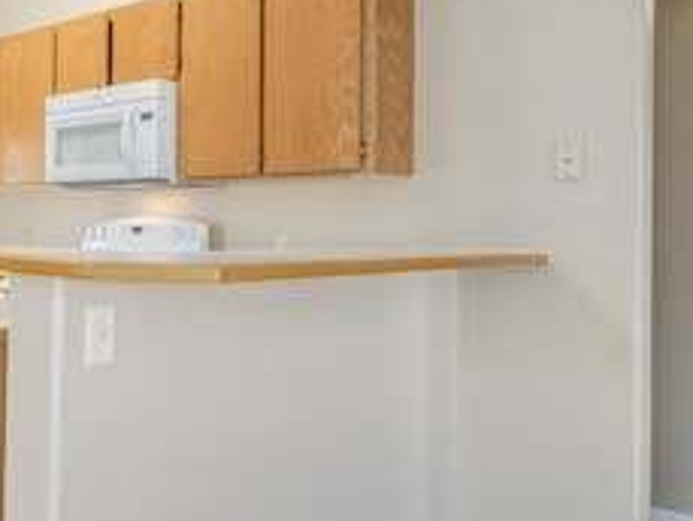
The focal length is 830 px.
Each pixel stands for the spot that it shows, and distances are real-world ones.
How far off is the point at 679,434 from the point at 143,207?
249cm

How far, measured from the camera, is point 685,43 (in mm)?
3844

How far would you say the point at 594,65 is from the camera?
9.47ft

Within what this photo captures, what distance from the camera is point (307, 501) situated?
7.72 ft

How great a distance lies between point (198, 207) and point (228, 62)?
798mm

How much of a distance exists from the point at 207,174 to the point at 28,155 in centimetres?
125

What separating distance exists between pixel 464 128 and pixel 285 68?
2.22ft

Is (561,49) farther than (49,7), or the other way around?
(49,7)

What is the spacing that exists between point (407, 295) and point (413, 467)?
0.57m

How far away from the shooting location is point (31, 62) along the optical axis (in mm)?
4061

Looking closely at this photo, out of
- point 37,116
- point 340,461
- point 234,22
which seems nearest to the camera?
point 340,461

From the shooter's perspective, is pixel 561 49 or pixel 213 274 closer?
pixel 213 274

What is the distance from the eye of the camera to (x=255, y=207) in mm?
3703

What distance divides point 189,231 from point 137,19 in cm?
99

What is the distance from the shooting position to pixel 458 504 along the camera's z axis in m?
3.14

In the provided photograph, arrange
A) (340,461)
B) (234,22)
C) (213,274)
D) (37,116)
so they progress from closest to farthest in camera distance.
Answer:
(213,274)
(340,461)
(234,22)
(37,116)

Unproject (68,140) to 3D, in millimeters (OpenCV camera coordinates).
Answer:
(-1332, -576, 3797)

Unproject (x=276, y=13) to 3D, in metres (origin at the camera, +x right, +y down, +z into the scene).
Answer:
(-0.29, -0.94, 3.21)

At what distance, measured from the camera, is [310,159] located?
10.3 feet

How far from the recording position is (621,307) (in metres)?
2.86

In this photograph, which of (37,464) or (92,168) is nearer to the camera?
(37,464)

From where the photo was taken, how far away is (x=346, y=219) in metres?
3.43

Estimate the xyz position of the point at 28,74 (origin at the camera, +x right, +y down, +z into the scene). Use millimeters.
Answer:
(-1651, -978, 4076)
